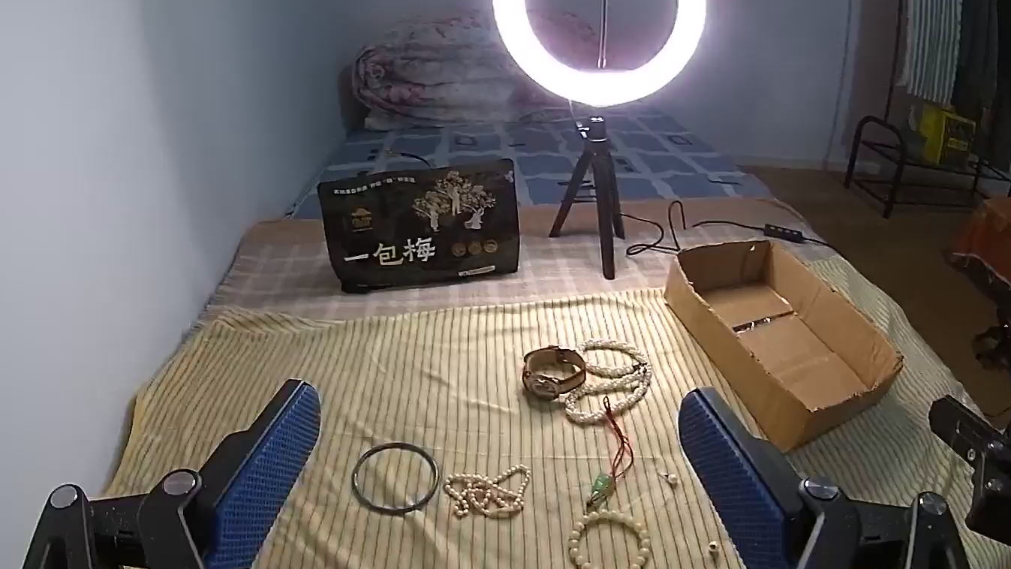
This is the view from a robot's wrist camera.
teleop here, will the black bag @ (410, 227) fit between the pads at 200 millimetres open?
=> Yes
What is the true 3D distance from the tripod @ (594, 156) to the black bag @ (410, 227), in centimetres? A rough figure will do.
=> Close to 25 centimetres.
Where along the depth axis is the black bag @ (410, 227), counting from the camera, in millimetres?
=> Roughly 552 millimetres from the viewpoint.
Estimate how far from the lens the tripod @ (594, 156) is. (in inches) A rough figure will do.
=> Its depth is about 22 inches.
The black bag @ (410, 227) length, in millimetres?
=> I'd put the black bag @ (410, 227) at 236 millimetres.
